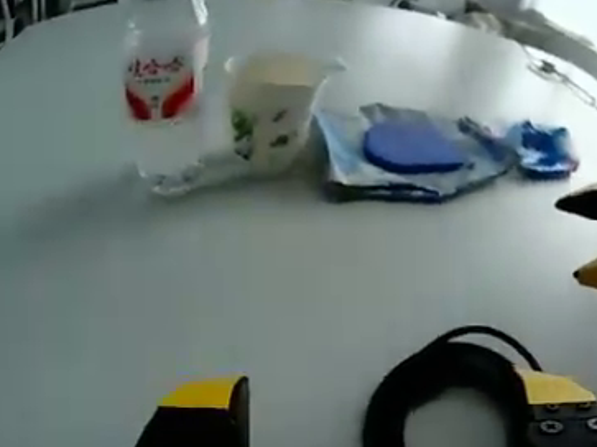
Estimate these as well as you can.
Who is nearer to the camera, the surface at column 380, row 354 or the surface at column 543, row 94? The surface at column 380, row 354.
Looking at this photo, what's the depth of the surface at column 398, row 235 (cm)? Around 24.2 cm.
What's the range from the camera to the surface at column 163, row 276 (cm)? Around 19.9 cm.
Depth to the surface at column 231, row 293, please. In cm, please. Around 19.8 cm.
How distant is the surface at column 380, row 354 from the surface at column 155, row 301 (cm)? Around 13.1 cm.
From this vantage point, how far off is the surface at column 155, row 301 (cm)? Around 18.8 cm.
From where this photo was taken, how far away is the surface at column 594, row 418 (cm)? Around 5.7 cm.
